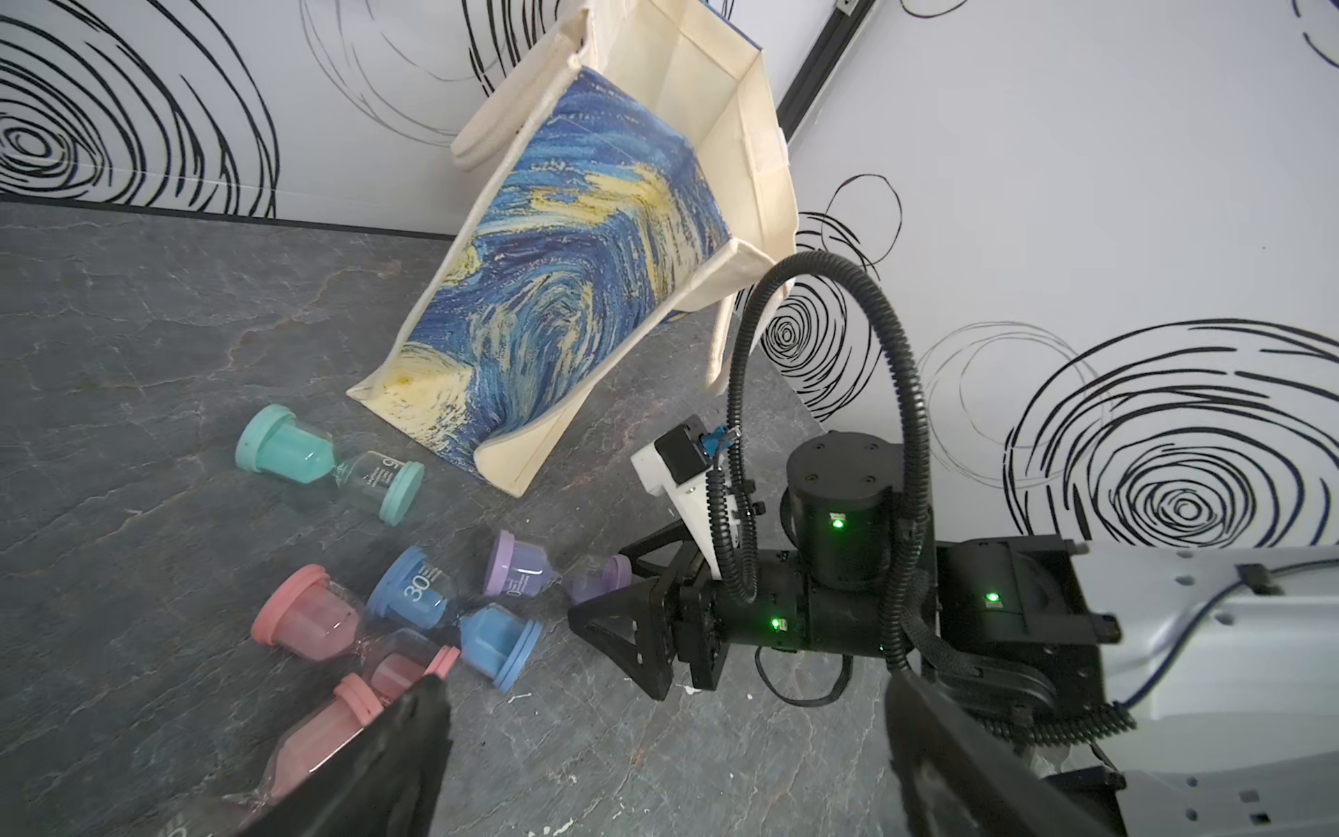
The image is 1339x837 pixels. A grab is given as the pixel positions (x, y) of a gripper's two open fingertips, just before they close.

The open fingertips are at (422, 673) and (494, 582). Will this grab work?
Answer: No

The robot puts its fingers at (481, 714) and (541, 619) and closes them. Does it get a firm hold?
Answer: Yes

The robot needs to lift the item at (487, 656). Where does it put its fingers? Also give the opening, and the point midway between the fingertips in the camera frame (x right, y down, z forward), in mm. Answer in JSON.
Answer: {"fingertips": [[470, 711], [534, 610]], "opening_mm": 68, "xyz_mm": [-106, 144, 308]}

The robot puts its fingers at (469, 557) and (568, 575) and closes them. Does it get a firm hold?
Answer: Yes

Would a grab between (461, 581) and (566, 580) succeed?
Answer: Yes

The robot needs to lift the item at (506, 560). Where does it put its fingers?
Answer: [[464, 555], [568, 595]]

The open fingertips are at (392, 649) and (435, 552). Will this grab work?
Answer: Yes

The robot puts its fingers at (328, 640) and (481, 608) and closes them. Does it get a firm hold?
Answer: No

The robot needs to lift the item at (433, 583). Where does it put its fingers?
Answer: [[357, 589], [463, 605]]

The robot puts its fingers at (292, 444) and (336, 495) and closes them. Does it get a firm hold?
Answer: No

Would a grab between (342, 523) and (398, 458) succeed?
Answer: Yes

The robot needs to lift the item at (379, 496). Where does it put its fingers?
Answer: [[312, 501], [342, 446]]

